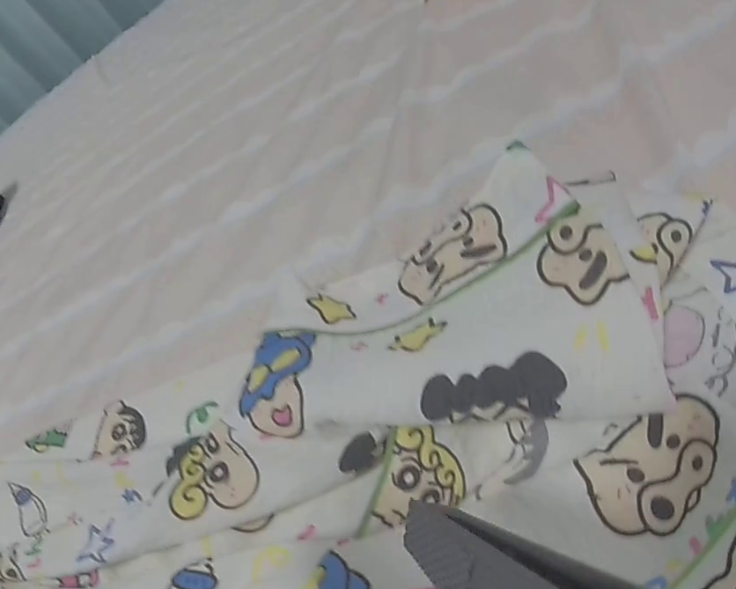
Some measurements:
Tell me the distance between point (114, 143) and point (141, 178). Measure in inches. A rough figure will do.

6

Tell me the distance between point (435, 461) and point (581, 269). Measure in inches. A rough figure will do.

3

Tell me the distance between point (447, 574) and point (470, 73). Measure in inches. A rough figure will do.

12

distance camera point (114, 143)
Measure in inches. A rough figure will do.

20

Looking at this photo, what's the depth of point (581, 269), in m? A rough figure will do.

0.16

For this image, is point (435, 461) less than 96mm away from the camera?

No.

